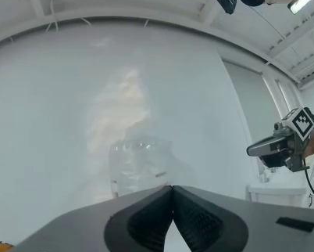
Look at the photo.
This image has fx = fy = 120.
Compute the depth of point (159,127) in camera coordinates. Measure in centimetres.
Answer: Depth: 76.2 cm.
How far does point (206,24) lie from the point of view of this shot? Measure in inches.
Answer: Around 40.2 in.
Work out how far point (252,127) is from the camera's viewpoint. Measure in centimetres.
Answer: 109.9 cm.
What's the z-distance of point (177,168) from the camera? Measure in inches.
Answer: Estimated at 27.5 in.
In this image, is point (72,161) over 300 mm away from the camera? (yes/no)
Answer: Yes.
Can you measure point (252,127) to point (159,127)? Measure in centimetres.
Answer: ~113.6 cm
